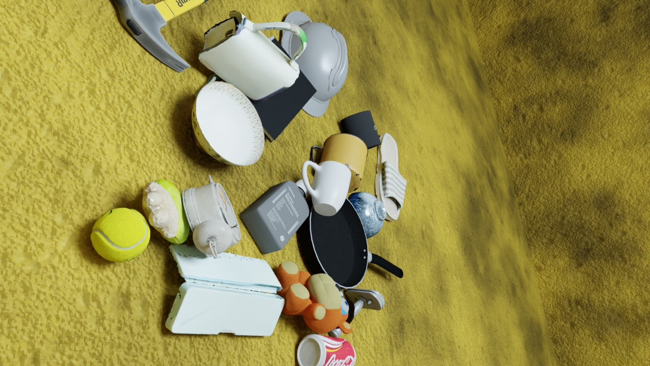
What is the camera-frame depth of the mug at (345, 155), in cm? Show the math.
Edges: (312, 146), (359, 187)
Actual size parallel to the image plane ≈ 13.6 cm
Size in the image = √((359 - 312)² + (187 - 146)²) = 62 px
Focal length ≈ 470 px
Depth = focal length · actual size / size in the image = 470 · 13.6 / 62 = 103.1 cm
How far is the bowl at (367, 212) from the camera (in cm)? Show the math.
Edges: (356, 192), (376, 234)
Actual size parallel to the image plane ≈ 11.0 cm
Size in the image = √((376 - 356)² + (234 - 192)²) = 47 px
Depth = focal length · actual size / size in the image = 470 · 11.0 / 47 = 110.0 cm
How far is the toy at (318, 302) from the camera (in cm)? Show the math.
Edges: (279, 264), (352, 331)
Actual size parallel to the image plane ≈ 17.1 cm
Size in the image = √((352 - 279)² + (331 - 264)²) = 99 px
Depth = focal length · actual size / size in the image = 470 · 17.1 / 99 = 81.2 cm
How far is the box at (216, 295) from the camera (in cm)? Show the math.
Edges: (172, 304), (283, 303)
Actual size parallel to the image plane ≈ 16.6 cm
Size in the image = √((283 - 172)² + (304 - 303)²) = 111 px
Depth = focal length · actual size / size in the image = 470 · 16.6 / 111 = 70.3 cm
